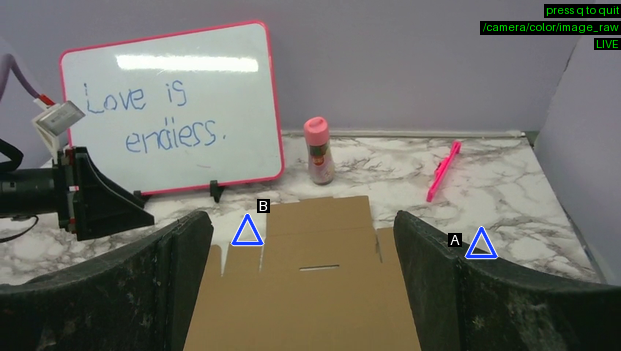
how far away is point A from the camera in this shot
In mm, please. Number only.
477
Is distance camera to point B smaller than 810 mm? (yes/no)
Yes
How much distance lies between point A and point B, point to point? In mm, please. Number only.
374
